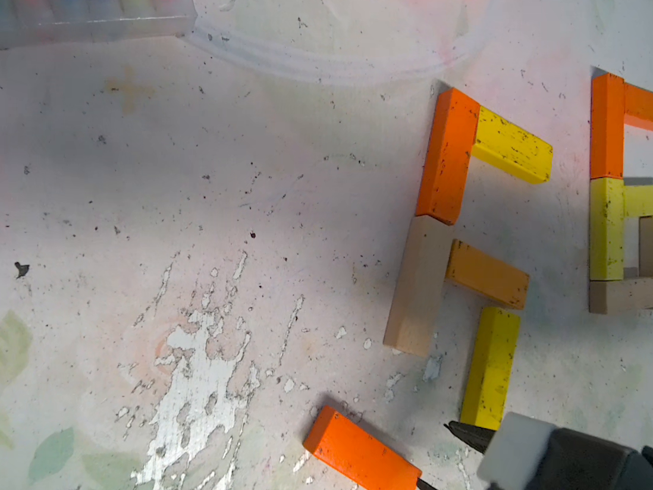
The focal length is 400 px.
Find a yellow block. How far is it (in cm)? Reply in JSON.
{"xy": [505, 147], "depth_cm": 30.7}
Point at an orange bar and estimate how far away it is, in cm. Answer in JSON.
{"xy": [609, 100], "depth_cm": 36.7}
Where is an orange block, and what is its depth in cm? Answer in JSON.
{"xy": [343, 446], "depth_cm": 24.9}
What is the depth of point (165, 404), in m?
0.217
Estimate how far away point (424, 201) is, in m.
0.282
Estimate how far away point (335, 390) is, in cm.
26.2
